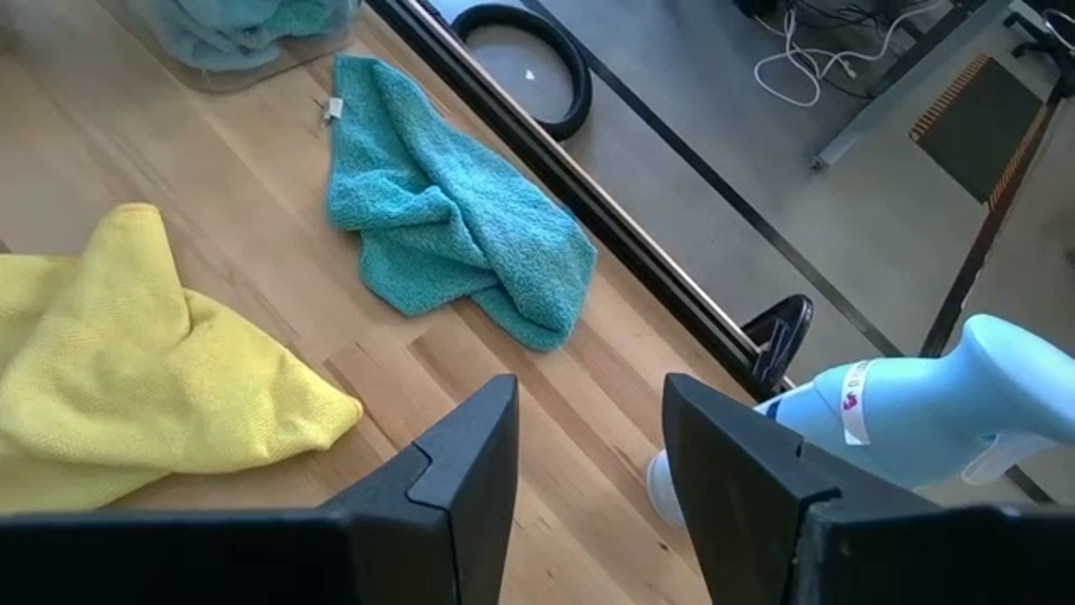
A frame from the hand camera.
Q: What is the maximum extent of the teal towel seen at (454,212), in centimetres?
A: 23.5 cm
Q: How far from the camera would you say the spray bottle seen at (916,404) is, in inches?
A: 8.2 in
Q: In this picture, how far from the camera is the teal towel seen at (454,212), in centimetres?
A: 36.6 cm
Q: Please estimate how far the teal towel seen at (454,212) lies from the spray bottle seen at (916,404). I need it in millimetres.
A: 277 mm
